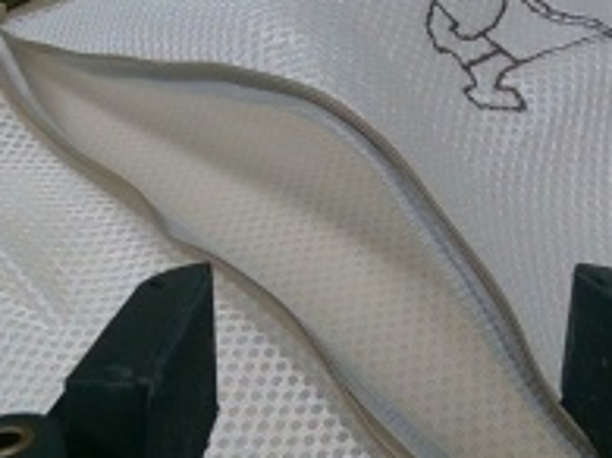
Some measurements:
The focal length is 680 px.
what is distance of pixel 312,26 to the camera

About 19.0 cm.

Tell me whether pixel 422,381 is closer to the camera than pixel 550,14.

Yep.

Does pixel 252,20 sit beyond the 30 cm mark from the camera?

Nope.

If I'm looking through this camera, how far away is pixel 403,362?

About 18.3 cm.

